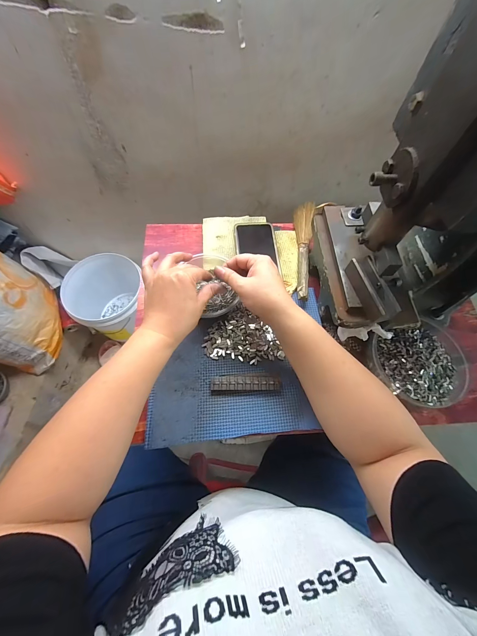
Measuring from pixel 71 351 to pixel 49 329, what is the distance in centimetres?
20.6

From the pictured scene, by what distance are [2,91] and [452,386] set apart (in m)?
0.96

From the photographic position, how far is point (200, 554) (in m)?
0.22

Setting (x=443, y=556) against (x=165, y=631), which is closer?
(x=165, y=631)

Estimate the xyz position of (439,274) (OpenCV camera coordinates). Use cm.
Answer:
(28.3, -6.2, 37.0)

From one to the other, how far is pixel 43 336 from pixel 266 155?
82.5 centimetres

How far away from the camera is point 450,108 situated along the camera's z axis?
0.736ft

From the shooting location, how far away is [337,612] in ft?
0.60

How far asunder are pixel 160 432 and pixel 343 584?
25.1cm

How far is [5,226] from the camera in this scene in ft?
2.75

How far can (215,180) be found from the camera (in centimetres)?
63.2

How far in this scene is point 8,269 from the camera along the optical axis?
0.75 meters

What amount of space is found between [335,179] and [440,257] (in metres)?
0.34

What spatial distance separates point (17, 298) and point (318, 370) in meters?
0.85

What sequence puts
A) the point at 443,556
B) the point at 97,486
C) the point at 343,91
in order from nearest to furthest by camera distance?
the point at 443,556 < the point at 97,486 < the point at 343,91

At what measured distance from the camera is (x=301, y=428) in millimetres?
368

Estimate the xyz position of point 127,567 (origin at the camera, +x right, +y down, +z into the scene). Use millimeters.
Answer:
(-168, 376, 395)

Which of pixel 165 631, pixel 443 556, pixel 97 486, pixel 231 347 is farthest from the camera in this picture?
pixel 231 347

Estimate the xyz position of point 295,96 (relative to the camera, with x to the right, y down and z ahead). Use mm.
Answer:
(101, -396, 468)

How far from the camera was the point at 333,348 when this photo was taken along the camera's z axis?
321mm

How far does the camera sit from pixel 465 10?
8.68 inches

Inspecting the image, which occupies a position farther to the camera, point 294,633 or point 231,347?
point 231,347

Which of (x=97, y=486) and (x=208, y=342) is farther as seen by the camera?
(x=208, y=342)
